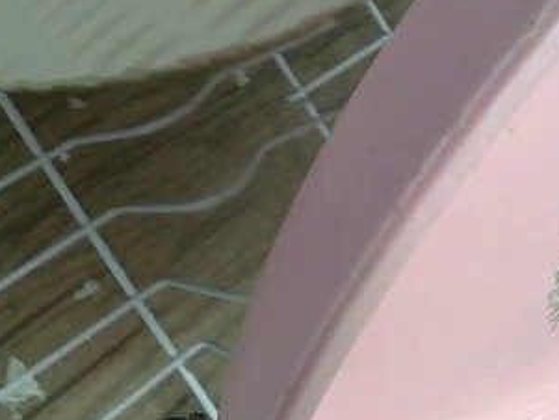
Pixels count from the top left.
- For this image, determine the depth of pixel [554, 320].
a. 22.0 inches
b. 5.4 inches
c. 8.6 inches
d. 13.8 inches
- b
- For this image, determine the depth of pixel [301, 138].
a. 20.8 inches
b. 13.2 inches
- b
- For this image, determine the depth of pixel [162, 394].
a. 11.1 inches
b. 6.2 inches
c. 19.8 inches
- a
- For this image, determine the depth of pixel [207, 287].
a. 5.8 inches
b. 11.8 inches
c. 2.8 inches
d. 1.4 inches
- b
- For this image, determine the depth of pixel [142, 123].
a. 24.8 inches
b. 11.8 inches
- b
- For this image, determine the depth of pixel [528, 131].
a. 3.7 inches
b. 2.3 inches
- a
